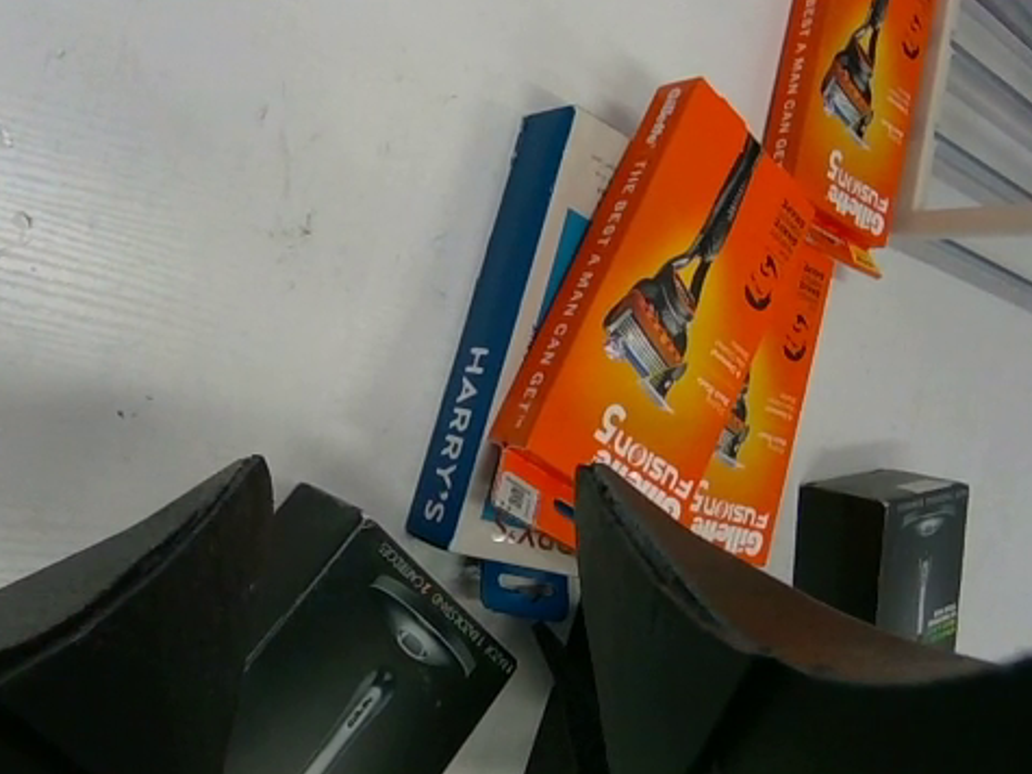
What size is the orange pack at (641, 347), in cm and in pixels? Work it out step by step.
Actual span ≈ 19.4 cm
Edges: (564, 540), (735, 116)
Span in the image = √((735 − 564)² + (540 − 116)²) = 457 px
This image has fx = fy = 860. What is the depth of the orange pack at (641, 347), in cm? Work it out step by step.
Distance from the camera = focal length × actual span / span in the image = 860 × 19.4 / 457 = 36.5 cm
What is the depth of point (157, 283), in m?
0.294
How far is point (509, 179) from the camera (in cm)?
37.2
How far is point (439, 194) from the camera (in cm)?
35.4
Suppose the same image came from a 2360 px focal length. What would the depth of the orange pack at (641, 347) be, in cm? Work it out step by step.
Distance from the camera = focal length × actual span / span in the image = 2360 × 19.4 / 457 = 100.2 cm
